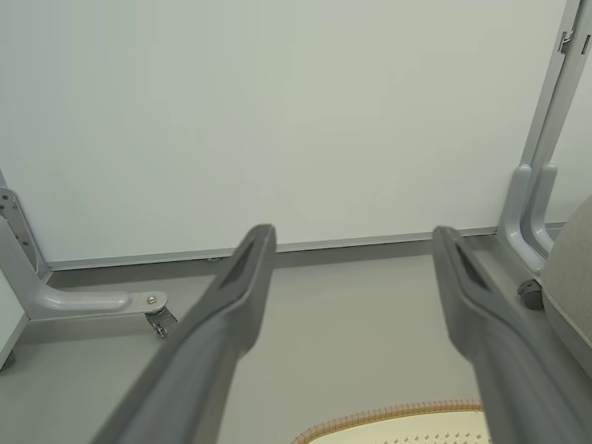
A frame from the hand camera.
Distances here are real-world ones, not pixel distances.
Input: how far away is point (392, 13) from point (424, 264)
Output: 0.519 metres.
Input: How far into the scene is point (316, 50), counting from the camera?
Output: 0.622 metres.
Input: How far is point (506, 174) from where the picture was taken?
Output: 0.788 metres.
Input: Does point (191, 147) lie beyond 0.3 metres of the camera? Yes or no?
Output: Yes.
Input: How far back from the lens is point (424, 264)?
Output: 0.865 metres.
Input: How far into the scene is point (141, 211), counting from the camera?
Output: 0.741 metres.
Input: Checking: how far is point (31, 305) from my camera right now?
Output: 0.658 metres.
Input: Give me the range from the camera to point (392, 13).
Output: 0.602 metres.
